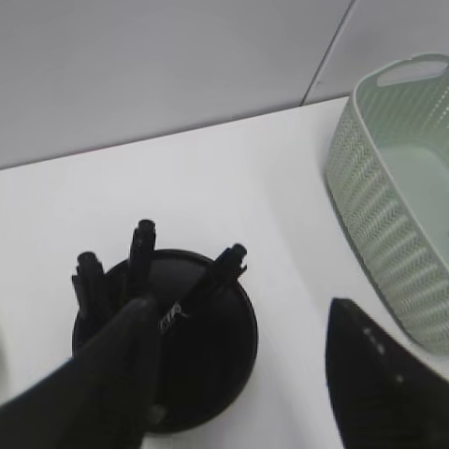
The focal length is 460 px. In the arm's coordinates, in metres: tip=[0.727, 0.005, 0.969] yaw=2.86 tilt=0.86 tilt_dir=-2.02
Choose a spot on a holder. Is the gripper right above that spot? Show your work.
Holder: at (209, 351)
Spot straight below the gripper: (177, 403)
Gap right in the image ≈ 0.008 m
Gap up in the image ≈ 0.019 m
Image right, in the arm's axes = (cos(yaw), sin(yaw)) = (cos(2.86), sin(2.86)) = (-0.961, 0.278)
Image up, in the arm's axes = (-sin(yaw), cos(yaw)) = (-0.278, -0.961)
Move = gap right × image right + gap up × image up = 0.008 × (-0.961, 0.278) + 0.019 × (-0.278, -0.961) = (-0.013, -0.016) m
Goal = tip + move = (0.727, 0.005) + (-0.013, -0.016) = (0.714, -0.011) m
Length of the move = √((-0.013)² + (-0.016)²) = 0.021 m
Lined up (within 0.02 m)? 0.021 ≥ 0.02, so no
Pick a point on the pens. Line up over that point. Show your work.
Pens: at (139, 244)
Spot straight below the gripper: (177, 403)
Gap right in the image ≈ -0.031 m
Gap up in the image ≈ 0.057 m
Image right, in the arm's axes = (cos(yaw), sin(yaw)) = (cos(2.86), sin(2.86)) = (-0.961, 0.278)
Image up, in the arm's axes = (-sin(yaw), cos(yaw)) = (-0.278, -0.961)
Move = gap right × image right + gap up × image up = -0.031 × (-0.961, 0.278) + 0.057 × (-0.278, -0.961) = (0.014, -0.063) m
Goal = tip + move = (0.727, 0.005) + (0.014, -0.063) = (0.741, -0.058) m
Length of the move = √(0.014² + (-0.063)²) = 0.065 m
Lined up before the move (within 0.02 m)? 0.065 ≥ 0.02, so no
